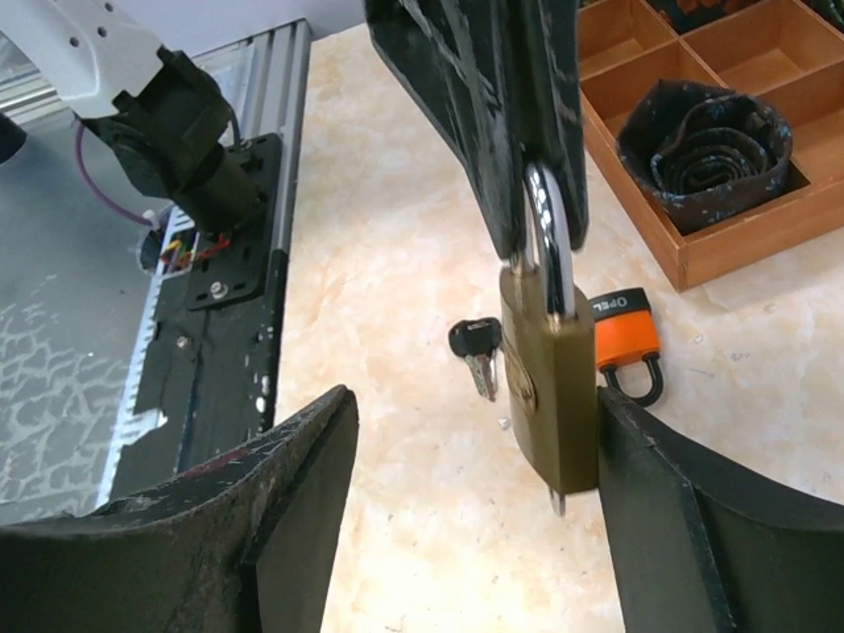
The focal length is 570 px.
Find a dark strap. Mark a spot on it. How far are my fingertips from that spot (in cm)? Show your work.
Where the fingertips would meet: at (477, 399), depth ≈ 14.9 cm
Dark strap: at (703, 141), depth ≈ 36.9 cm
Forward = object depth - fingertip depth = 36.9 - 14.9 = 22.0 cm
Right of the fingertips ≈ 14.1 cm
Down from the fingertips ≈ -13.7 cm
Distance = sqrt(forward^2 + right^2 + down^2) = sqrt(22.0^2 + 14.1^2 + (-13.7)^2) = 29.5 cm
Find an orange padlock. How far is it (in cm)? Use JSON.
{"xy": [621, 309], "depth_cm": 34.7}
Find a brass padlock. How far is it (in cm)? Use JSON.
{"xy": [547, 346], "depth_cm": 11.0}
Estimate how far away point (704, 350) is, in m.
0.345
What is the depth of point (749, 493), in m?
0.079
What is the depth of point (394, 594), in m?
0.321
